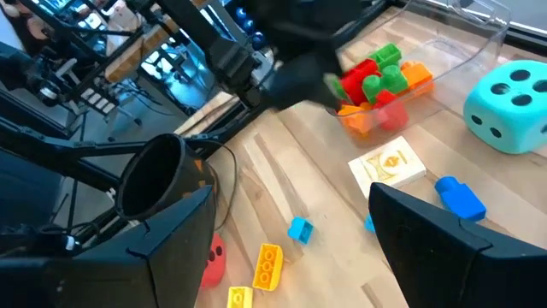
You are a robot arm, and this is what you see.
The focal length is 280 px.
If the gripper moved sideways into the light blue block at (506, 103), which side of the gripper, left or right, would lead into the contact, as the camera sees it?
right

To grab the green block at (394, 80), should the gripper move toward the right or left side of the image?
right

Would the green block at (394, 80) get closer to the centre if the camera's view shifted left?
no

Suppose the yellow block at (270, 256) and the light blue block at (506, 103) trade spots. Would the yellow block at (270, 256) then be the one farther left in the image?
no

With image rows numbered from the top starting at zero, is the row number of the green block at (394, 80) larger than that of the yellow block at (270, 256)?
no

